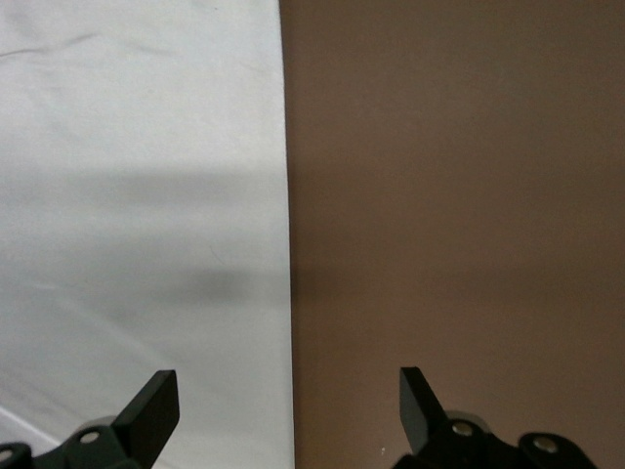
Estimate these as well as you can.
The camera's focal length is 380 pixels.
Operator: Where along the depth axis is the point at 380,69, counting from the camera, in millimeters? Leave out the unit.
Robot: 301
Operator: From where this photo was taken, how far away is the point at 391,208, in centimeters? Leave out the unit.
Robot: 32.9
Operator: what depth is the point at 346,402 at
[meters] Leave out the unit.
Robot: 0.379
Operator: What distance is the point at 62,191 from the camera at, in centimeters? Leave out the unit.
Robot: 32.6
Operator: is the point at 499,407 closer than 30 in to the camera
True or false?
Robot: true
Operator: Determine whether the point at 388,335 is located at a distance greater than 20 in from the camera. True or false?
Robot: false
